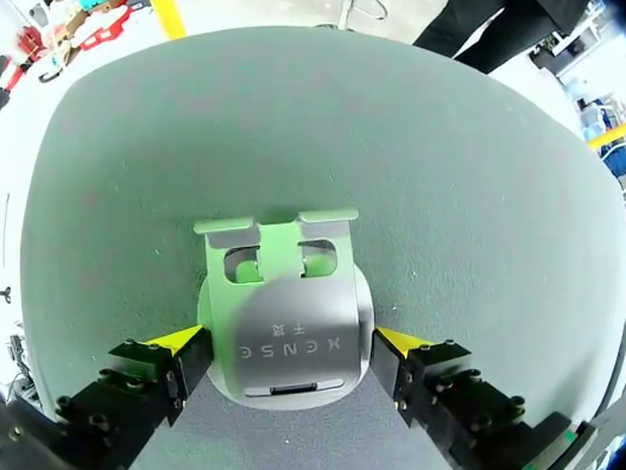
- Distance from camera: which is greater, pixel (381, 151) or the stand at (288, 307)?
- Pixel (381, 151)
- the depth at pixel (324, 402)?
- 0.105 meters
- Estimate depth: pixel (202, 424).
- 0.097 meters
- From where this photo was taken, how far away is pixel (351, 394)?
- 0.110 meters
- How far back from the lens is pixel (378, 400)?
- 0.112 meters
